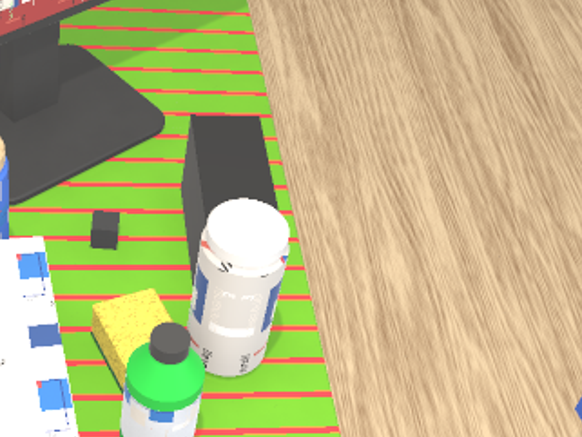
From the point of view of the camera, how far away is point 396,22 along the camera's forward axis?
2.670m

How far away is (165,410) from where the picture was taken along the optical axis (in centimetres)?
85.5

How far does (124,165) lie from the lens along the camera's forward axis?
45.29 inches

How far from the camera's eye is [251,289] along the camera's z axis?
2.958ft

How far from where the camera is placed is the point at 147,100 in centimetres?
121.3

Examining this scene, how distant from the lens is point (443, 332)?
2.017 m

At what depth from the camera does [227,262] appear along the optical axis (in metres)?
0.888

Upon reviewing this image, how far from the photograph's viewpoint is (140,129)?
1.178m
